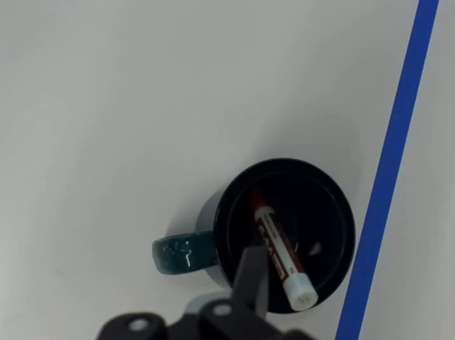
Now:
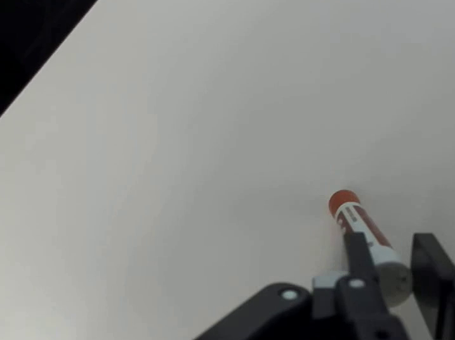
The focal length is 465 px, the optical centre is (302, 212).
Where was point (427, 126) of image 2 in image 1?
[101, 11]
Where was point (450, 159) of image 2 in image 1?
[126, 41]
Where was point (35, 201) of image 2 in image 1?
out of view
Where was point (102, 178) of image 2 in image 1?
out of view
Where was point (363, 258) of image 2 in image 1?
on the gripper
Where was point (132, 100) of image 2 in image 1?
out of view
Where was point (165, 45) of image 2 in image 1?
out of view
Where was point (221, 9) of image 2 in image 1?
out of view
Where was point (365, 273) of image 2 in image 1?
on the gripper
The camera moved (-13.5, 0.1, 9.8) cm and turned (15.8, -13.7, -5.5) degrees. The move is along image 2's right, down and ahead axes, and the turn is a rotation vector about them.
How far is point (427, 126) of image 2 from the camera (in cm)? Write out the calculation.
Same point in image 1: (101, 11)
Lens distortion: small
With the camera's turn undone = (101, 11) rotated by (-15.8, 13.7, 5.5) degrees = (244, 147)
Disparity in x = 244 − 427 = -183 px
Pixels from centre = 244 − 302 = -58 px
Depth = (focal length × move right − pixels from centre × move ahead) / disparity = (465 × (-13.5) − (-58) × 9.8) / (-183) = (-6277.5 − (-568.4)) / (-183) = -5709.1 / (-183) = 31.2 cm
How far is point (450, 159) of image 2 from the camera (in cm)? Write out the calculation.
Same point in image 1: (126, 41)
Lens distortion: small
With the camera's turn undone = (126, 41) rotated by (-15.8, 13.7, 5.5) degrees = (261, 173)
Disparity in x = 261 − 450 = -189 px
Pixels from centre = 261 − 302 = -41 px
Depth = (focal length × move right − pixels from centre × move ahead) / disparity = (465 × (-13.5) − (-41) × 9.8) / (-189) = (-6277.5 − (-401.8)) / (-189) = -5875.7 / (-189) = 31.1 cm
